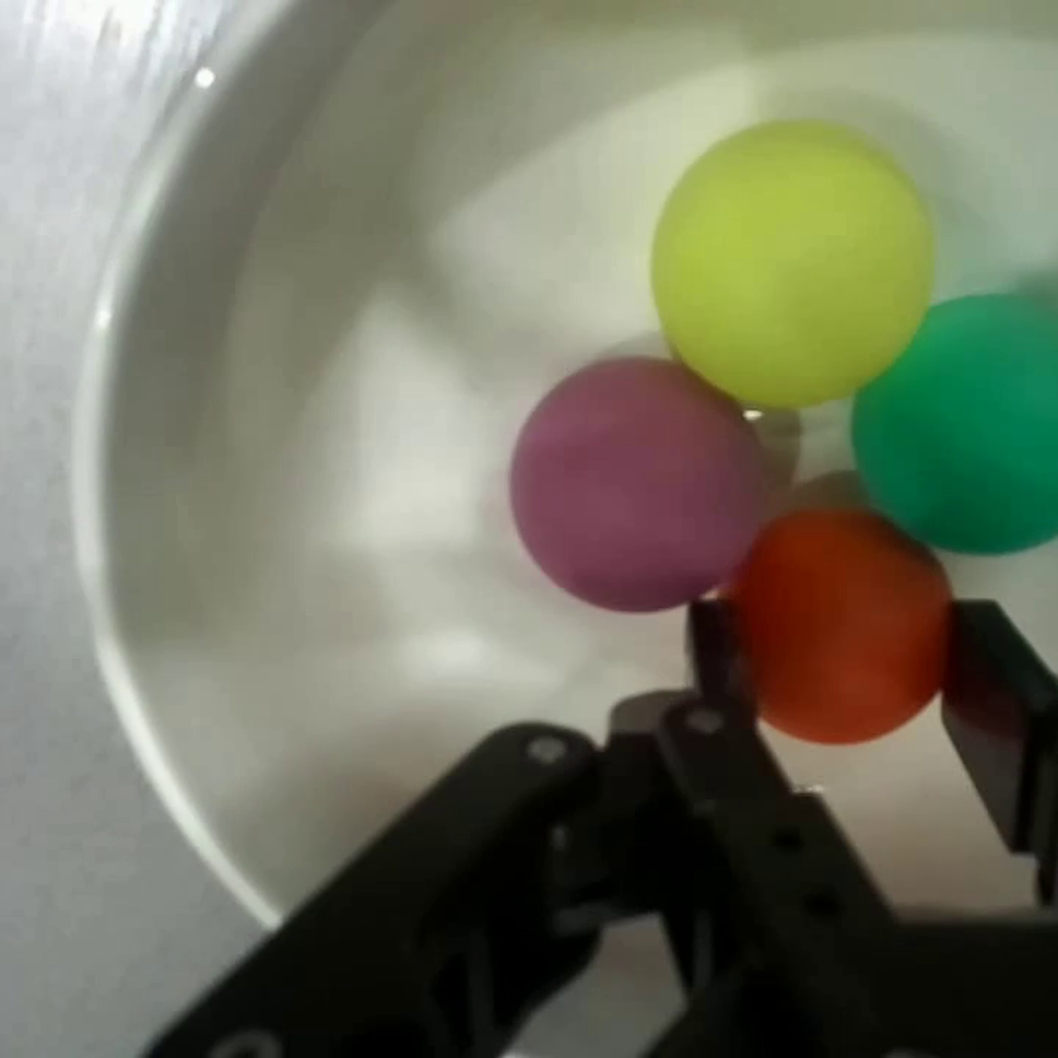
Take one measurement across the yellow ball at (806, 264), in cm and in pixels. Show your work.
Physical size ≈ 3.8 cm
Endpoints: (651, 264), (932, 264)
Size in the image = 932 - 651 = 281 px
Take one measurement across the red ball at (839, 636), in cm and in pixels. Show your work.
Physical size ≈ 3.5 cm
Endpoints: (839, 510), (839, 742)
Size in the image = 742 - 510 = 232 px
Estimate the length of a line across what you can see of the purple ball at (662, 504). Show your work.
Physical size ≈ 3.8 cm
Endpoints: (530, 414), (741, 558)
Size in the image = sqrt((741 - 530)^2 + (558 - 414)^2) = 255 px
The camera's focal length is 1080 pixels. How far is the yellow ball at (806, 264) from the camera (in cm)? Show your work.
Depth = focal length * physical size / size in the image = 1080 * 3.8 / 281 = 14.6 cm
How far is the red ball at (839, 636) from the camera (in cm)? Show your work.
Depth = focal length * physical size / size in the image = 1080 * 3.5 / 232 = 16.3 cm
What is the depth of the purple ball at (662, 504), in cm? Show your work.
Depth = focal length * physical size / size in the image = 1080 * 3.8 / 255 = 16.1 cm
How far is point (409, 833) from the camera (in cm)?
10.5
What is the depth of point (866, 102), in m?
0.158
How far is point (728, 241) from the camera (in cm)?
14.0
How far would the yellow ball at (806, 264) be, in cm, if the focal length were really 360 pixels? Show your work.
Depth = focal length * physical size / size in the image = 360 * 3.8 / 281 = 4.9 cm
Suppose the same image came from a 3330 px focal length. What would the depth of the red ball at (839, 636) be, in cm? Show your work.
Depth = focal length * physical size / size in the image = 3330 * 3.5 / 232 = 50.2 cm
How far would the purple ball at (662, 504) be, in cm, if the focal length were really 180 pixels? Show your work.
Depth = focal length * physical size / size in the image = 180 * 3.8 / 255 = 2.7 cm
